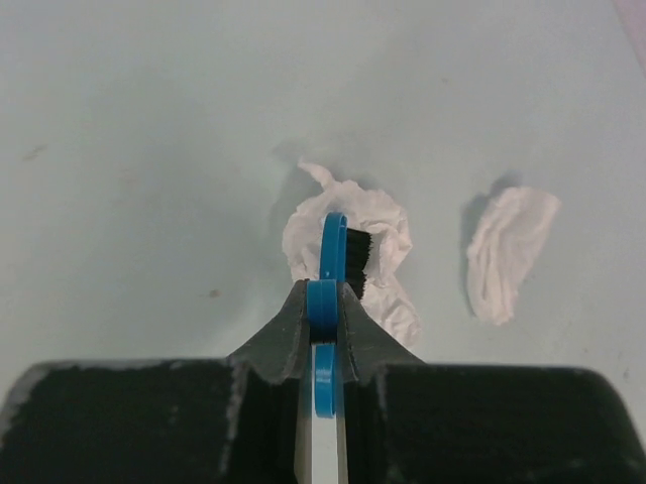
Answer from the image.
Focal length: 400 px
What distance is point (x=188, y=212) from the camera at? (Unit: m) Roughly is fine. about 0.20 m
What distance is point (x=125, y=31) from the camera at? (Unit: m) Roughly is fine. about 0.19 m
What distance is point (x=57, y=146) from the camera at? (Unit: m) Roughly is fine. about 0.18 m
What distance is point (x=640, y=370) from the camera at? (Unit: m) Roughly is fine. about 0.39 m
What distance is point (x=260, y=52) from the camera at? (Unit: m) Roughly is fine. about 0.22 m
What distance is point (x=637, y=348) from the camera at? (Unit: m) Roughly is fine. about 0.39 m
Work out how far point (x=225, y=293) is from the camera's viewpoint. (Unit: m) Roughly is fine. about 0.21 m
